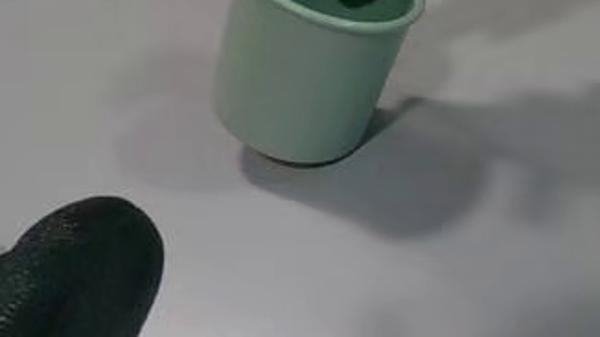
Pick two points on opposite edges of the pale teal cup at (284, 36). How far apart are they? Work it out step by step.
Actual size ≈ 7.2 cm
Opposite edges: (230, 11), (384, 84)
Size in pixels = sqrt((384 - 230)^2 + (84 - 11)^2) = 170 px
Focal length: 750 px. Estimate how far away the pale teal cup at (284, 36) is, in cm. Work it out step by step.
Depth = focal length * actual size / size in pixels = 750 * 7.2 / 170 = 31.8 cm
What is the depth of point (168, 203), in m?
0.336
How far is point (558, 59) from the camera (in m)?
0.392
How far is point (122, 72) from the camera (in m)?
0.416
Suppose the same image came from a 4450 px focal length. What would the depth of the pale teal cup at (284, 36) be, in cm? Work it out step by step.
Depth = focal length * actual size / size in pixels = 4450 * 7.2 / 170 = 188.5 cm
